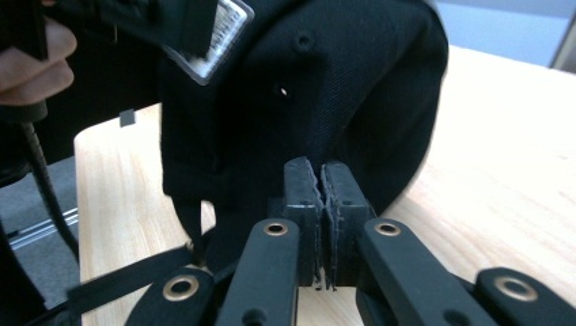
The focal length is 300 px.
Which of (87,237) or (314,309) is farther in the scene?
(87,237)

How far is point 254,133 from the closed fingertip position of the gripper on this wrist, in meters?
0.06

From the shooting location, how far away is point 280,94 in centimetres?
13.8

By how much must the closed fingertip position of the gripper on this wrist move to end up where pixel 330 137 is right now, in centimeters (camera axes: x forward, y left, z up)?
(0.8, -0.9, 1.7)

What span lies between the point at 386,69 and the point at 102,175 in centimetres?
32.9

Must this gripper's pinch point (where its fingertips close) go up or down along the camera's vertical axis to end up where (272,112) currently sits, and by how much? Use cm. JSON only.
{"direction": "up", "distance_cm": 3.2}

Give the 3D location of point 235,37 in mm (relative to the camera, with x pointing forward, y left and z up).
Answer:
(124, 22, 53)

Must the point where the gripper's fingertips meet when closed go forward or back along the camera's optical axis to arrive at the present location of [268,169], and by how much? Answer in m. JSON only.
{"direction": "forward", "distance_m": 0.050}

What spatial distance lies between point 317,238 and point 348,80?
2.41 inches

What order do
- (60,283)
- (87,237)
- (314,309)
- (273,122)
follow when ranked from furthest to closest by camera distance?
1. (60,283)
2. (87,237)
3. (314,309)
4. (273,122)

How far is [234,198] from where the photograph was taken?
175 mm

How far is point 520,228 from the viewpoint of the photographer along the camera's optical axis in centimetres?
21.9

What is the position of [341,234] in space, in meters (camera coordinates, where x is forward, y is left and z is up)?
(0.079, -0.014, -0.019)

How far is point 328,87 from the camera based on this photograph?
0.11 metres

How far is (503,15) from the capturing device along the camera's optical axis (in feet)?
3.77

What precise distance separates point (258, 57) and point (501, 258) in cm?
21.1

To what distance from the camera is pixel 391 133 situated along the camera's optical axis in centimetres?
16.9

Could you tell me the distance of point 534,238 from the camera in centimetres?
21.2

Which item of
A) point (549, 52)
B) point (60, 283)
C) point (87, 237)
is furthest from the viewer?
point (549, 52)

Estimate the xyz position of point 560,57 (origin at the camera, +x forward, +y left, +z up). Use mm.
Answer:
(1092, -1013, 390)

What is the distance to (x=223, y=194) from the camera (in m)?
0.18

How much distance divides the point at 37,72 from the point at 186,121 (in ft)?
0.28

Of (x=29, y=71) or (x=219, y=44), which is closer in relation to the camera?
(x=219, y=44)

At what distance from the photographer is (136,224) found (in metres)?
0.27

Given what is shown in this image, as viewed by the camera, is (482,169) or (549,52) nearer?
(482,169)

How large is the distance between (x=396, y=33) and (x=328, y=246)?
0.09m

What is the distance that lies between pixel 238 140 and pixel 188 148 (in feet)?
0.10
